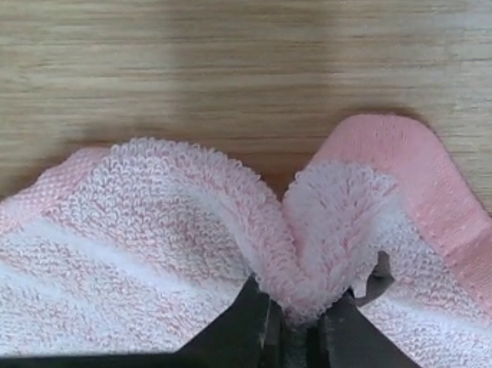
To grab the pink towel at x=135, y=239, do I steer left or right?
left

